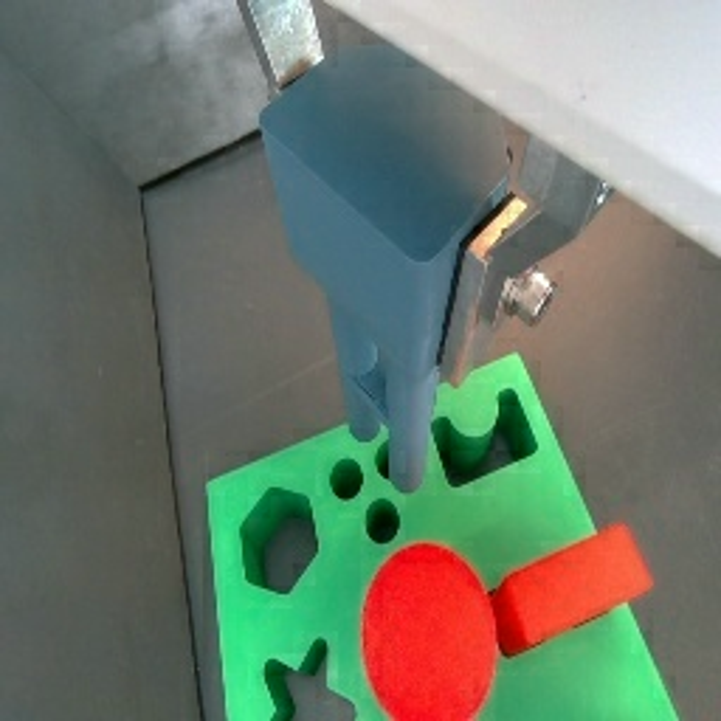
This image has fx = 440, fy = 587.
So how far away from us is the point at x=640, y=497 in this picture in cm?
31.3 cm
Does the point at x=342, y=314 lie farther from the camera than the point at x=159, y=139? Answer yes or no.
no
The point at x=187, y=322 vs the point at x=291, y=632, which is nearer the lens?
the point at x=291, y=632
